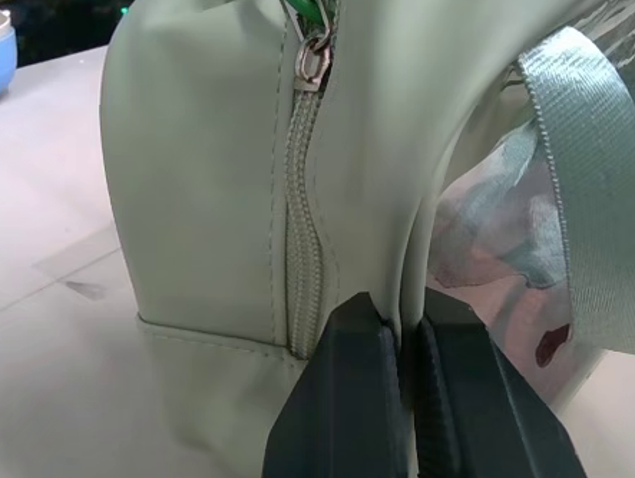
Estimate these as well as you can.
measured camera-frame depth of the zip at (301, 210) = 0.114 metres
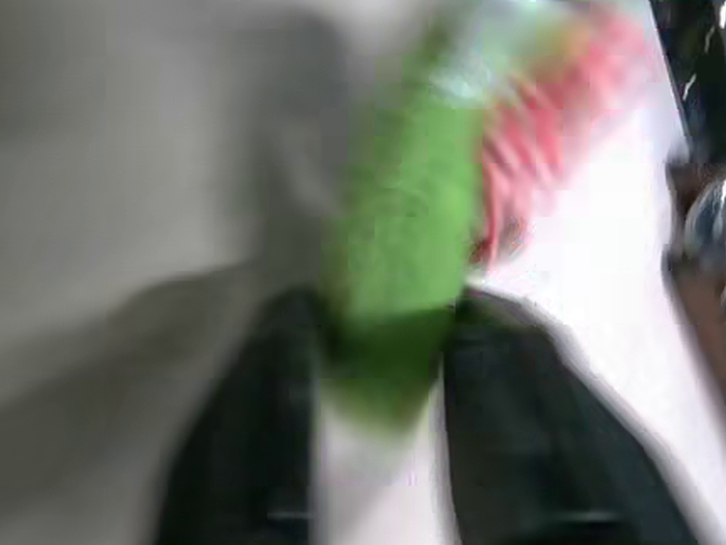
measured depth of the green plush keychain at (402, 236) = 0.090 metres
